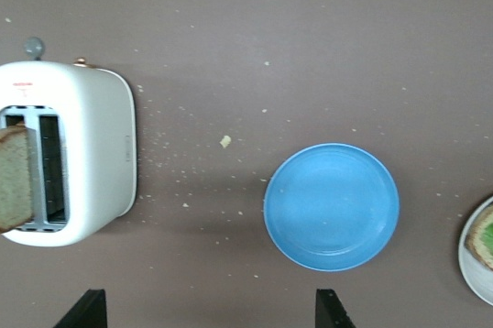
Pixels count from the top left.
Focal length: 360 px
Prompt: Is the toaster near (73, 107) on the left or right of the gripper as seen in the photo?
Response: left

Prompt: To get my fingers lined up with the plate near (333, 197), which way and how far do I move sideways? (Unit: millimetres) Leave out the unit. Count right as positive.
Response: 160

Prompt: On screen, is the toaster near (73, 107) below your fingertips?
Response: no

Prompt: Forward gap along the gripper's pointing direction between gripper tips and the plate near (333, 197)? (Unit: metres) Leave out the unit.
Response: 0.379

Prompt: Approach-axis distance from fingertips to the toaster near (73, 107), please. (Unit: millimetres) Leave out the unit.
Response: 242

